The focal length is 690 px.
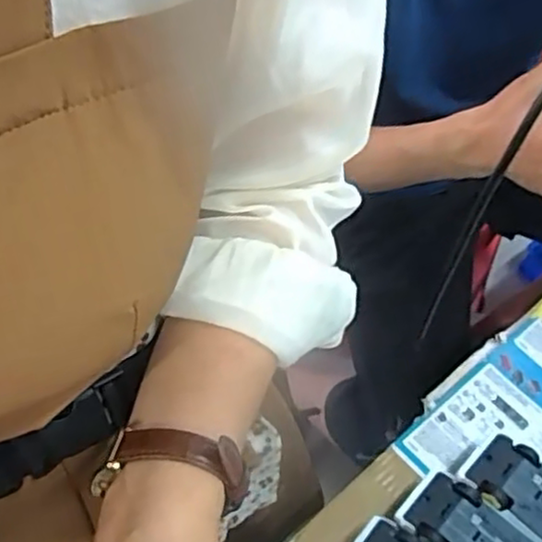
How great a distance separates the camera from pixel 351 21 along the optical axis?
282mm

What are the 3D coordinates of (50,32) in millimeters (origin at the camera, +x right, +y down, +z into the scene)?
(-55, -59, 174)

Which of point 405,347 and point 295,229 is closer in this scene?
point 295,229

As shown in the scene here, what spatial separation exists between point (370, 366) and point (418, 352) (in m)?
0.064

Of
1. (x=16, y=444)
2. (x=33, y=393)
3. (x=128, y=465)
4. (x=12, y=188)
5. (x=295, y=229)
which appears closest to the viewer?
(x=12, y=188)

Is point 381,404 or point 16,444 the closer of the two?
point 16,444

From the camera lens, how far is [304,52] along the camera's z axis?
262 mm

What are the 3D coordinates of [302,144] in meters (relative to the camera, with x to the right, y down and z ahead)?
(0.014, -0.057, 0.318)

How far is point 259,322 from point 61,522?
0.452ft

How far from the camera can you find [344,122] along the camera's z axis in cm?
31.6

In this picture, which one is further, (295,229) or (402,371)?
(402,371)

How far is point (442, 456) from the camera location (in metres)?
0.554

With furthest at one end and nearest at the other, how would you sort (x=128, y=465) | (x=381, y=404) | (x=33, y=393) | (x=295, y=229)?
(x=381, y=404)
(x=295, y=229)
(x=128, y=465)
(x=33, y=393)

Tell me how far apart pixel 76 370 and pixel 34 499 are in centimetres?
12.9

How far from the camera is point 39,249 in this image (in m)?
0.188

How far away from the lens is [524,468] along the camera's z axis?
1.697ft

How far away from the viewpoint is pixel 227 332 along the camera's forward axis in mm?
289

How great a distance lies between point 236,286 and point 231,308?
10mm

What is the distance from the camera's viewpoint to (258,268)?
303 mm

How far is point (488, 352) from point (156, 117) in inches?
19.07

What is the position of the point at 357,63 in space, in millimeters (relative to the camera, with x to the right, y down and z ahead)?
(34, -83, 288)

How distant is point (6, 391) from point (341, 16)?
0.614ft

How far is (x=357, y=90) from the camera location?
30.5 cm
